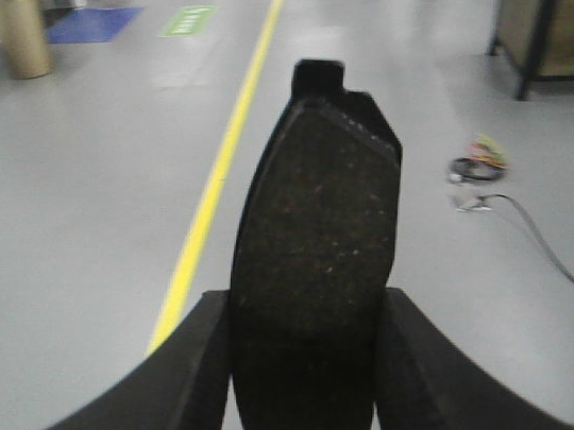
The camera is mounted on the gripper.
Input: How far does point (432, 67) lie from the point of view of this shot? Measure in metres. Number only.
Output: 2.97
Input: i need the depth for point (552, 361)
Measure in metres. Number only.
Output: 1.34
Input: I want to know how far point (9, 161) is from the camera. Measure in metres. Number only.
Output: 2.36
Input: which of point (387, 84) and point (245, 411) does the camera see from farther away
Output: point (387, 84)
